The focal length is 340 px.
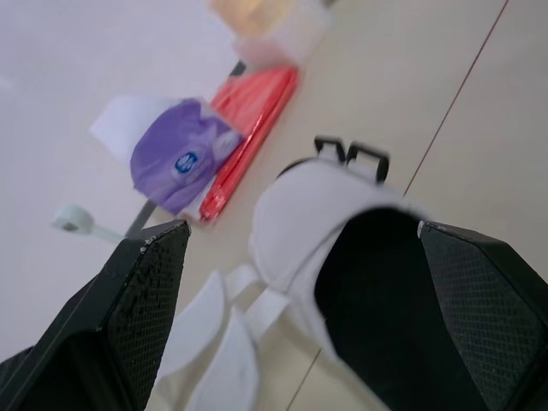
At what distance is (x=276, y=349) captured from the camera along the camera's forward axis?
0.224 metres

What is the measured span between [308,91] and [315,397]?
0.320m

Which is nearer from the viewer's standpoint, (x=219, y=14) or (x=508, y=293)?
(x=508, y=293)

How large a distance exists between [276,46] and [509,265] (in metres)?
0.423

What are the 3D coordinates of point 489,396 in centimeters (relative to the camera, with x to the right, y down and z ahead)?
(4.4, 3.9, 6.9)

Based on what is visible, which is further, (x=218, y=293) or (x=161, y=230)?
(x=218, y=293)

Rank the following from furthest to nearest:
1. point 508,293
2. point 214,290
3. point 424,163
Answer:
point 214,290 → point 424,163 → point 508,293

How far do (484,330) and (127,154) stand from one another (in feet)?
1.440

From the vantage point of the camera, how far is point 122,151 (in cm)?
43.1

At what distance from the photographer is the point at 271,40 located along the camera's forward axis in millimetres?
422

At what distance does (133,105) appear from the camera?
1.335 feet

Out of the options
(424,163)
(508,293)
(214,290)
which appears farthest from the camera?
(214,290)

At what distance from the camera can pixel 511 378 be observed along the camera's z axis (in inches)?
2.44

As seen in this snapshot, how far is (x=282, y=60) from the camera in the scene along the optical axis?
442mm

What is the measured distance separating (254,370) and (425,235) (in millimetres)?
176

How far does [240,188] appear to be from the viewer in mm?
393

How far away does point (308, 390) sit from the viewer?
0.195 metres

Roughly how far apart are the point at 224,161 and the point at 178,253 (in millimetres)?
320

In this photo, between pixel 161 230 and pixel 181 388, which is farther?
pixel 181 388

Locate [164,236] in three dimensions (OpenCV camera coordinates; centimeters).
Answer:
(-2.6, 0.7, 7.8)

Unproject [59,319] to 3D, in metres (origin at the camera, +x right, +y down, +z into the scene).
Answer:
(-0.037, 0.020, 0.057)

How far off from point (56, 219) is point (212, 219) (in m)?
0.166

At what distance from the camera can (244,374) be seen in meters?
0.232
